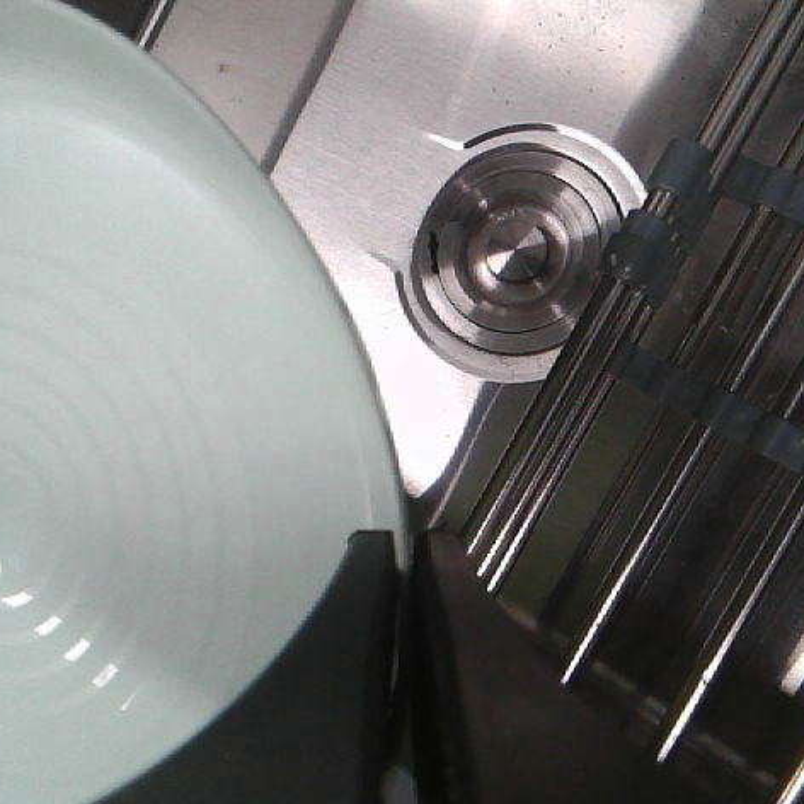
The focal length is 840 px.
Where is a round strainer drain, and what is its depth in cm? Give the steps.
Position in the image: (513, 234)
Edge pixels: (452, 361), (562, 151)
Span in pixels = sqrt((562 - 452)^2 + (361 - 151)^2) = 237 px
Physical span ≈ 12.1 cm
Distance = focal length * physical span / span in pixels = 840 * 12.1 / 237 = 42.9 cm
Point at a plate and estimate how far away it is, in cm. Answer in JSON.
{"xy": [126, 447], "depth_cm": 13.9}
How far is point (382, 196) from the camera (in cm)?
46.1
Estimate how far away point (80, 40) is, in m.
0.122
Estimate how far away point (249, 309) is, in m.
0.130
